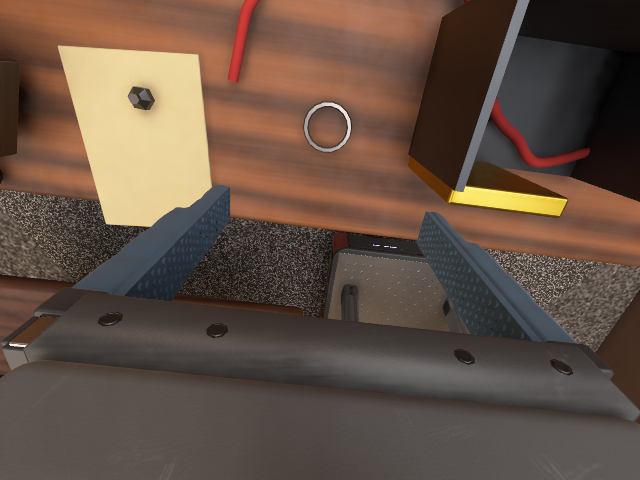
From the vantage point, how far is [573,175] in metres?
0.323

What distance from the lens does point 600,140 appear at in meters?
0.297

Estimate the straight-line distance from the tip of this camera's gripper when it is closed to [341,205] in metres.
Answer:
0.147

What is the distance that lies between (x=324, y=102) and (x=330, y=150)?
4.6 centimetres

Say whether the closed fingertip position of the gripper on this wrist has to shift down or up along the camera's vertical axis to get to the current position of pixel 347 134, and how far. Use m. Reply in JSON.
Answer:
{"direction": "up", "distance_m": 0.090}

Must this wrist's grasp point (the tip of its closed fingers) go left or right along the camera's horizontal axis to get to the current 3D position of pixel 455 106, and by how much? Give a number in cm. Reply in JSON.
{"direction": "right", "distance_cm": 9.4}

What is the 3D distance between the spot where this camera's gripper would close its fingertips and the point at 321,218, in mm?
152

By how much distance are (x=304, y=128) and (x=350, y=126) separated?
0.151 ft

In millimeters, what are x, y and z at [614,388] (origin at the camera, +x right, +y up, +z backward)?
(67, -34, -70)

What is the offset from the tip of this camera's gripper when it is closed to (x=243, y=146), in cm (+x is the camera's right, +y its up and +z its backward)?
(-8.5, 8.2, -11.6)

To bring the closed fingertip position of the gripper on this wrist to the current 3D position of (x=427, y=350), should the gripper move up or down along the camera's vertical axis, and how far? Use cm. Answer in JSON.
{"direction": "down", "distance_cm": 4.3}

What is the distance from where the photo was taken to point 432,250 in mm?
184

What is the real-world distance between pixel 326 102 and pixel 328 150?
0.045 meters

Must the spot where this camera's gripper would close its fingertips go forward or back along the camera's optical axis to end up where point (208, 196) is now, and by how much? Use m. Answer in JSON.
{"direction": "back", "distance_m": 0.030}

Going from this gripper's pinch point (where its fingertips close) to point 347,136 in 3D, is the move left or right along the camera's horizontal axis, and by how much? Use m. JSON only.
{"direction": "right", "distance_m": 0.023}

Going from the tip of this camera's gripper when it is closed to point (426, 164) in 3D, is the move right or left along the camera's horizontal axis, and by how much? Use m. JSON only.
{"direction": "right", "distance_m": 0.088}

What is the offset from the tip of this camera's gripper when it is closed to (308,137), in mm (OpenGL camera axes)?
(-16, 88, -105)

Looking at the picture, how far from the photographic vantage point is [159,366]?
0.062 metres

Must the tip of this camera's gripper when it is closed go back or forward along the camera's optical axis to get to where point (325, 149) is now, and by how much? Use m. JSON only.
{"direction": "forward", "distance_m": 0.110}

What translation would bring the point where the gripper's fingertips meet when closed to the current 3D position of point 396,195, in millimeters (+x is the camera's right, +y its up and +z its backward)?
(81, 33, -138)
